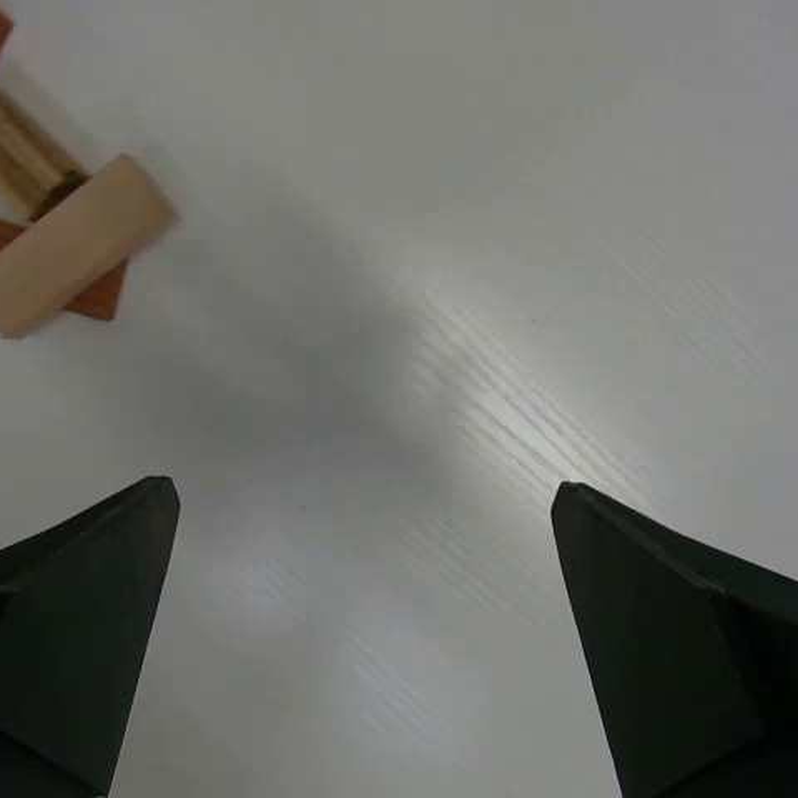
Q1. After mirroring the image top-to-bottom, is the light tan wooden block at (117, 215) on the left or right side?
A1. Left.

Q2. If the gripper's lateral error is its position minus the light tan wooden block at (117, 215)'s, with leftward positive in the camera view, is that error positive or negative?
A2. Negative.

